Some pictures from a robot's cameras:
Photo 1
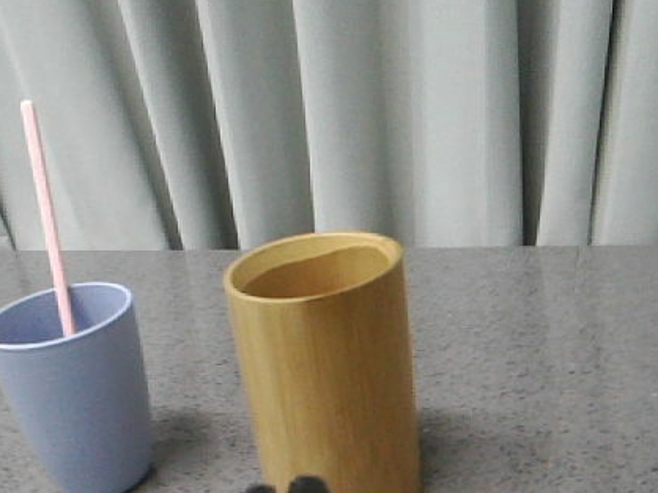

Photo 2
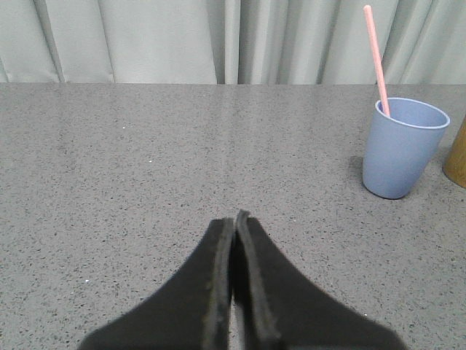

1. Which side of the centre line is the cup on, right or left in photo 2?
Right.
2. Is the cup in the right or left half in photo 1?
Left.
